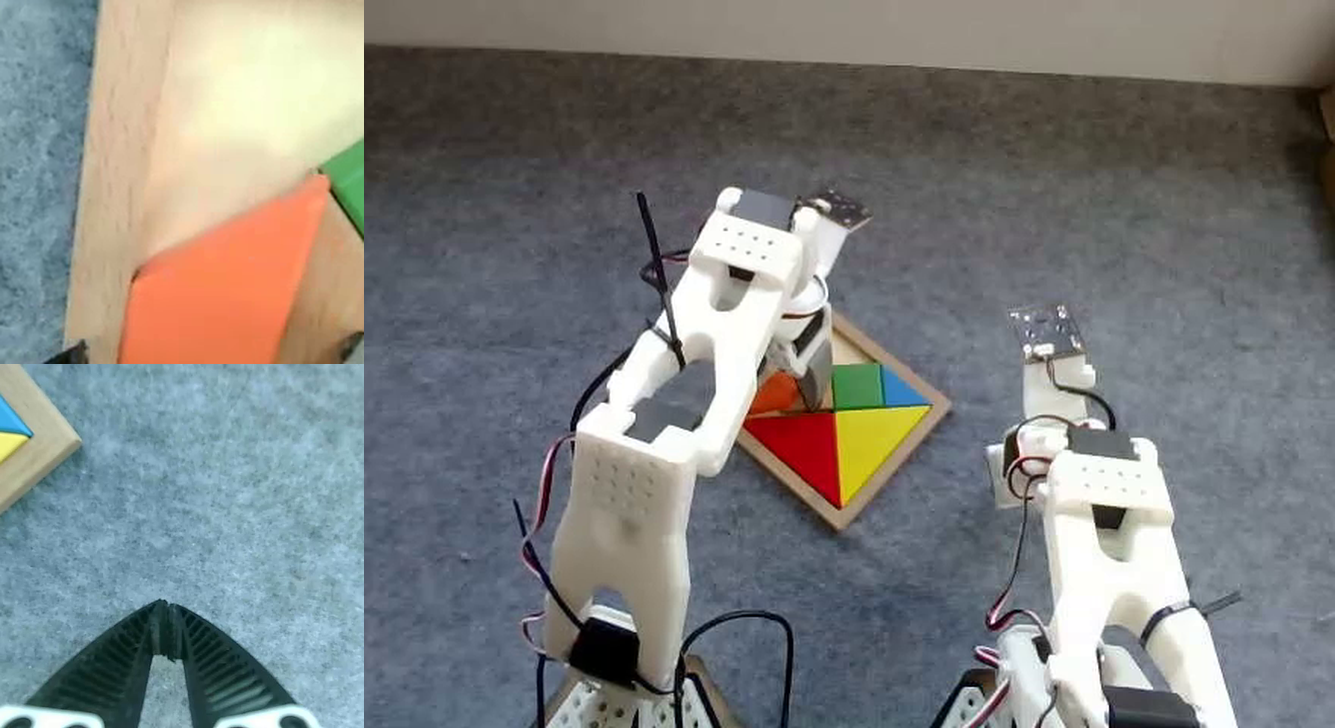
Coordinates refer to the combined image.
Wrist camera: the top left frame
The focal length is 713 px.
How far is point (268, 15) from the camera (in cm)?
9.9
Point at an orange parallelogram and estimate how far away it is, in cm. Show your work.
Location: (215, 328)
Edge pixels: (127, 302), (277, 351)
Apparent size = sqrt((277 - 127)^2 + (351 - 302)^2) = 158 px
True size ≈ 2.8 cm
Depth = focal length * true size / apparent size = 713 * 2.8 / 158 = 12.6 cm
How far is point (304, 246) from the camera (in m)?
0.11
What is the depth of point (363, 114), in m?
0.11
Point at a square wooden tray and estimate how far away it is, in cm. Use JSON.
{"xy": [114, 168], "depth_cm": 10.5}
